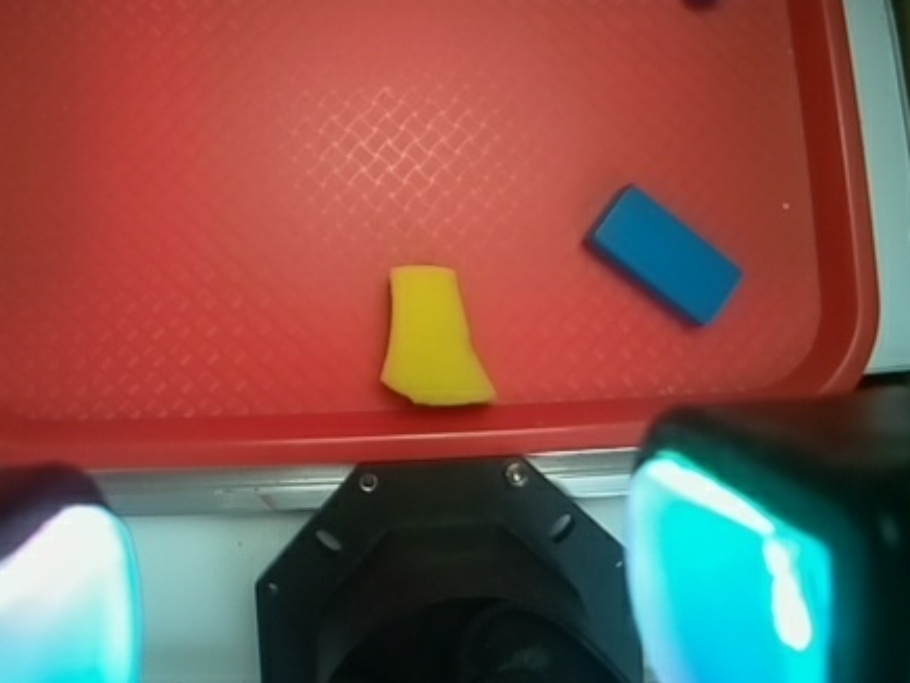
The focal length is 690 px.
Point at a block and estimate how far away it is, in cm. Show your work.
Pixel: (664, 253)
Edge pixels: (606, 211), (727, 303)
Size in pixels = sqrt((727 - 606)**2 + (303 - 211)**2) = 152 px
Actual size ~ 6.8 cm
Distance from the camera = focal length * actual size / size in pixels = 690 * 6.8 / 152 = 30.9 cm
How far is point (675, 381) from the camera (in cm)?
30.5
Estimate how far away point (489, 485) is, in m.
0.28
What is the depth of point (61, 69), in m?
0.31
